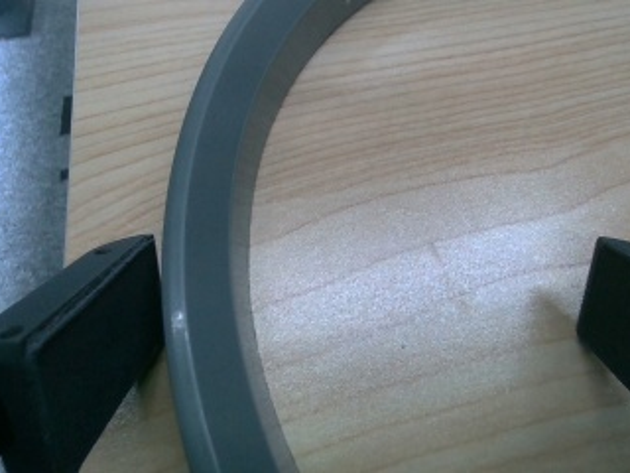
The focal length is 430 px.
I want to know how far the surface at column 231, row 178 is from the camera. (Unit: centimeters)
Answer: 8.7 centimeters
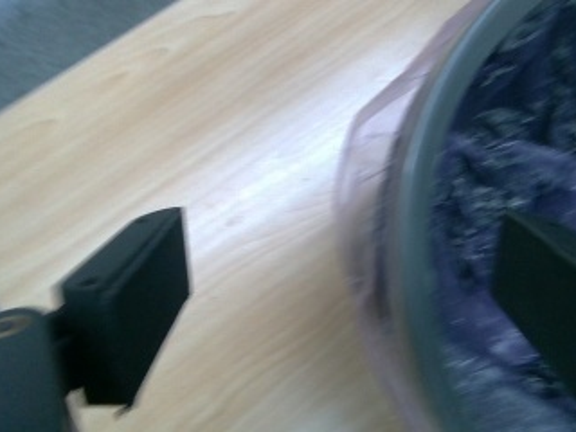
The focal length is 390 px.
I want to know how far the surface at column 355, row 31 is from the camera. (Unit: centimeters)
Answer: 43.1 centimeters
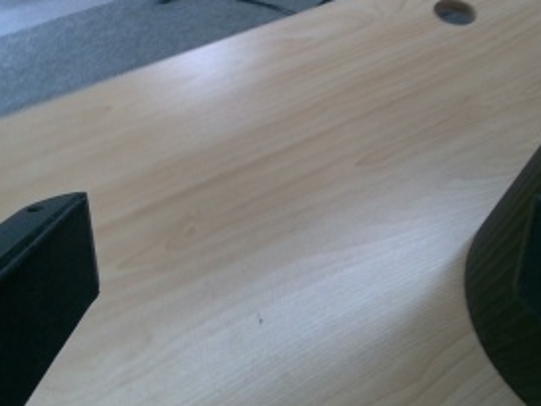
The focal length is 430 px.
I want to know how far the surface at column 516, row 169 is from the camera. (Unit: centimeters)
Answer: 38.1 centimeters
